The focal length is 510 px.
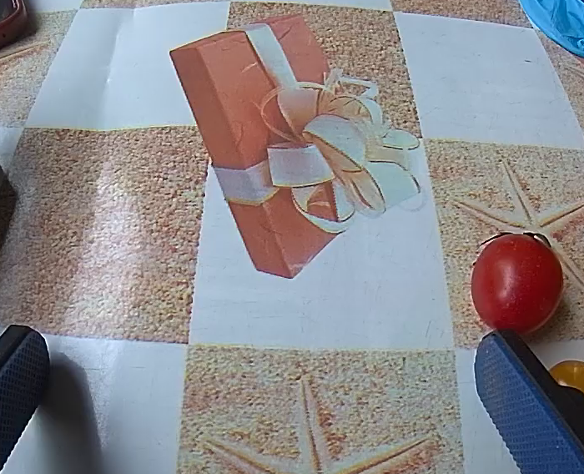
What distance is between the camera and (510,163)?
0.490 ft

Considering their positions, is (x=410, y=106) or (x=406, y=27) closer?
(x=410, y=106)

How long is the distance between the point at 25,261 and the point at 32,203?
0.061 ft

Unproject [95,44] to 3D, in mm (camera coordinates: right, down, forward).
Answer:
(-71, -69, 167)

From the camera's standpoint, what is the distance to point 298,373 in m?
0.114

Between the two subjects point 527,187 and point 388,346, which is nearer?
point 388,346

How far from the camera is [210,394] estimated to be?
110mm

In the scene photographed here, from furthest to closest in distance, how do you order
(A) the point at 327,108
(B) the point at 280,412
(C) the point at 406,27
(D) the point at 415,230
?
1. (C) the point at 406,27
2. (A) the point at 327,108
3. (D) the point at 415,230
4. (B) the point at 280,412

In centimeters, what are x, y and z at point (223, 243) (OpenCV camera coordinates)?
(-1.7, 0.2, 12.9)

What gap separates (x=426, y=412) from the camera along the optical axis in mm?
111

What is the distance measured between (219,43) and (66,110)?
0.189 ft

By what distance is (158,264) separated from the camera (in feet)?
0.410

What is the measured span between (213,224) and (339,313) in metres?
0.039

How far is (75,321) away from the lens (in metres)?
0.116

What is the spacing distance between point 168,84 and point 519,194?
11.5 cm

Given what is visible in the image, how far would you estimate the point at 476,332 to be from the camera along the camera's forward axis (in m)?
0.121

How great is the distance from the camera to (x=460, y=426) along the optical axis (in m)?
0.109

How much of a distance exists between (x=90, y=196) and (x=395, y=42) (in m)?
0.118

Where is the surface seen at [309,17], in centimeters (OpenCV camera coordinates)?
(0.7, -8.1, 17.8)

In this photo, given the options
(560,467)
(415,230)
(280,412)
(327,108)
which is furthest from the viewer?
(327,108)

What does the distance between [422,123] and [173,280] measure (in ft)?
0.292

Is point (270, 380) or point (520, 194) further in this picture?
point (520, 194)

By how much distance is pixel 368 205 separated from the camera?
0.453ft
